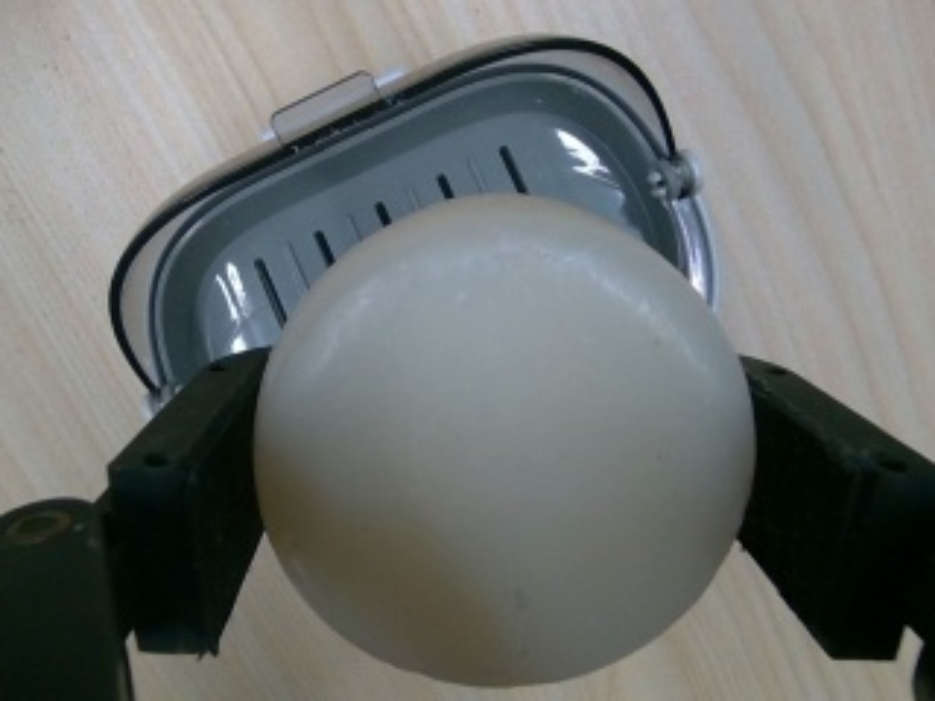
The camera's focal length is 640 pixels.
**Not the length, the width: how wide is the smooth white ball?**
Just about 0.063 m.

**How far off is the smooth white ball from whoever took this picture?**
The smooth white ball sits about 0.074 m away.

